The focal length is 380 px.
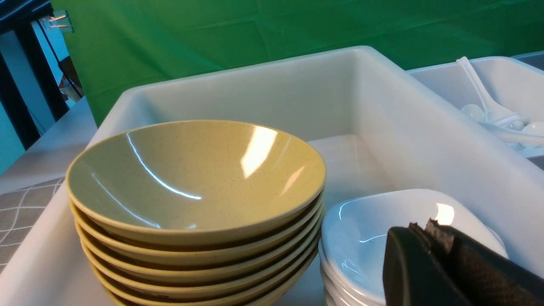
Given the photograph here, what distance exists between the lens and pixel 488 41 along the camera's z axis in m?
0.638

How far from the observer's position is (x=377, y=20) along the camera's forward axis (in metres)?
0.601

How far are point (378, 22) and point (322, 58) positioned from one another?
0.367ft

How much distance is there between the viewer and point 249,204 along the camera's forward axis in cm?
39.2

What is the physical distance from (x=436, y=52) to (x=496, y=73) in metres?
0.096

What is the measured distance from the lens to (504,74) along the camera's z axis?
0.590 meters

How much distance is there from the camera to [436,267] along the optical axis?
9.3cm

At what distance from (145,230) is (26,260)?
4.29 inches

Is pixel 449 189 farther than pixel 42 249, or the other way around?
pixel 449 189

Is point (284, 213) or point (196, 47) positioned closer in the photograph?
point (284, 213)

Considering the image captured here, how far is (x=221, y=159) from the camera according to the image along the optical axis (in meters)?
0.419

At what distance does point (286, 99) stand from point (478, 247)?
0.517 metres

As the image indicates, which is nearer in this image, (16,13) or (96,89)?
(96,89)

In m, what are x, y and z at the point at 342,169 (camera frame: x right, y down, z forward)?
(0.102, 0.017, 0.564)

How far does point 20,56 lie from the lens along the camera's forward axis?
1.058 metres

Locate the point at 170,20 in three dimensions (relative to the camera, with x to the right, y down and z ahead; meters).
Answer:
(-0.152, -0.203, 0.568)

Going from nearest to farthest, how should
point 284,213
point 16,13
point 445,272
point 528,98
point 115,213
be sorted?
1. point 445,272
2. point 284,213
3. point 115,213
4. point 528,98
5. point 16,13

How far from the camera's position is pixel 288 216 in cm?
27.0

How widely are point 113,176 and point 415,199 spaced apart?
0.273 metres

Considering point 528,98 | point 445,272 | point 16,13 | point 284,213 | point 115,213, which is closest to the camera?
point 445,272

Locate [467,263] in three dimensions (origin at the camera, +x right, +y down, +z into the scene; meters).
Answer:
(0.048, 0.026, 0.095)

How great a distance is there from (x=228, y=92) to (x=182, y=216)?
25.8 centimetres

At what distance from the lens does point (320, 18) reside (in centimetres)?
59.1
